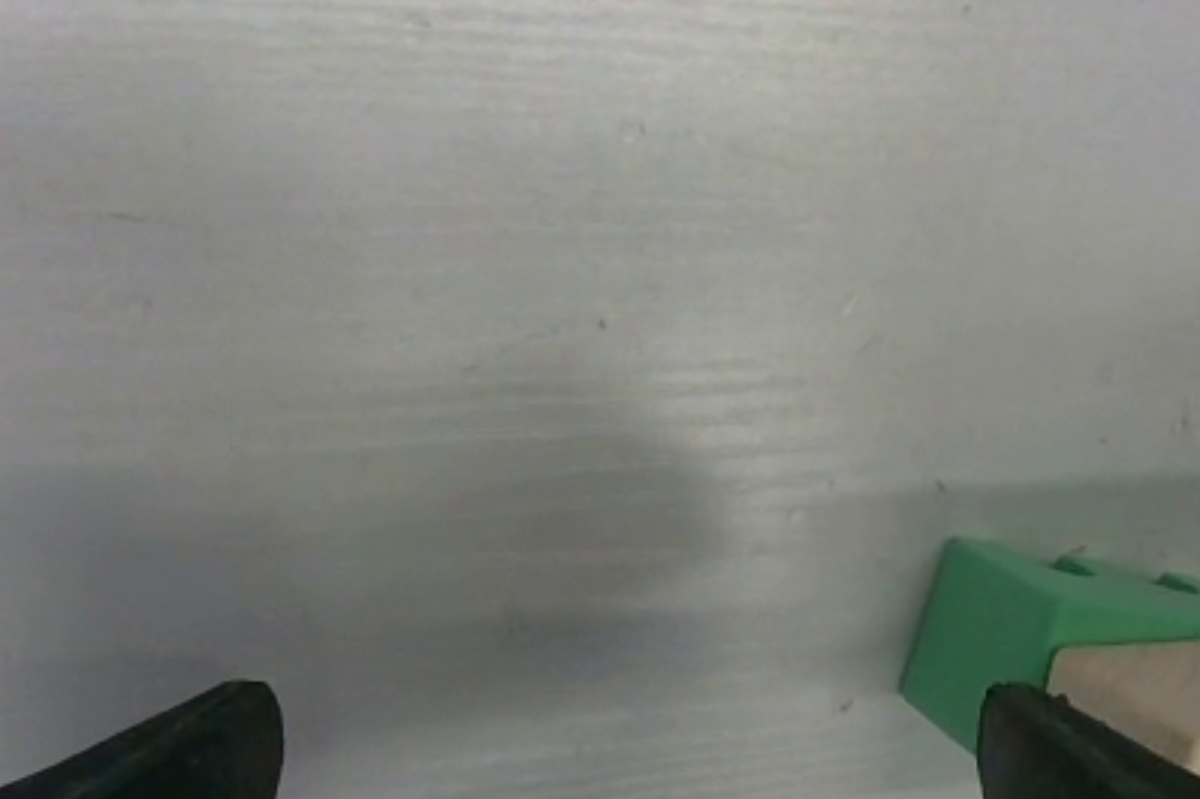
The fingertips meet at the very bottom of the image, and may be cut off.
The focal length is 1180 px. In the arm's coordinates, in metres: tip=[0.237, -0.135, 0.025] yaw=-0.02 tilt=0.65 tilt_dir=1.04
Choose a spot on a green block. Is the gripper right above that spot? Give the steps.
Green block: at (1002, 613)
Spot straight below the gripper: (560, 686)
Offset right in the image ≈ 0.065 m
Offset up in the image ≈ 0.008 m
Image right, in the arm's axes = (cos(yaw), sin(yaw)) = (cos(-0.02), sin(-0.02)) = (1.000, -0.020)
Image up, in the arm's axes = (-sin(yaw), cos(yaw)) = (0.020, 1.000)
Move = offset right × image right + offset up × image up = 0.065 × (1.000, -0.020) + 0.008 × (0.020, 1.000) = (0.065, 0.007) m
Target = tip + move = (0.237, -0.135) + (0.065, 0.007) = (0.302, -0.128) m
Distance to move = √(0.065² + 0.007²) = 0.065 m
Lined up (within 0.02 m)? 0.065 ≥ 0.02, so no
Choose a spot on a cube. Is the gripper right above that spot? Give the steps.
Cube: at (1195, 704)
Spot straight below the gripper: (560, 686)
Offset right in the image ≈ 0.073 m
Offset up in the image ≈ 0.005 m
Image right, in the arm's axes = (cos(yaw), sin(yaw)) = (cos(-0.02), sin(-0.02)) = (1.000, -0.020)
Image up, in the arm's axes = (-sin(yaw), cos(yaw)) = (0.020, 1.000)
Move = offset right × image right + offset up × image up = 0.073 × (1.000, -0.020) + 0.005 × (0.020, 1.000) = (0.073, 0.004) m
Target = tip + move = (0.237, -0.135) + (0.073, 0.004) = (0.310, -0.131) m
Distance to move = √(0.073² + 0.004²) = 0.073 m
Lined up (within 0.02 m)? 0.073 ≥ 0.02, so no
